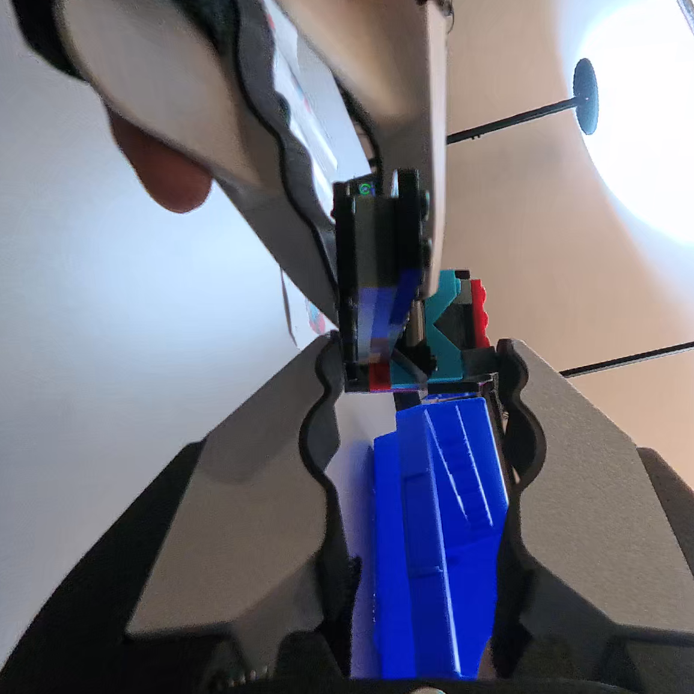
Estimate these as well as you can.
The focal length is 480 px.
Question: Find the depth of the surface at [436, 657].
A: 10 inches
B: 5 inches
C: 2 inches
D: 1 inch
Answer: A: 10 inches

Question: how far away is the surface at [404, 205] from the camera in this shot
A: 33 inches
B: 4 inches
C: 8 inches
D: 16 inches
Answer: B: 4 inches

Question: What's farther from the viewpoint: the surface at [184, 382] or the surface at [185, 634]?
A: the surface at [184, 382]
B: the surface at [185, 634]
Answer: A: the surface at [184, 382]

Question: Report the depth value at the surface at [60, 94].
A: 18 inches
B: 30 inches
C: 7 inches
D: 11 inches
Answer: C: 7 inches

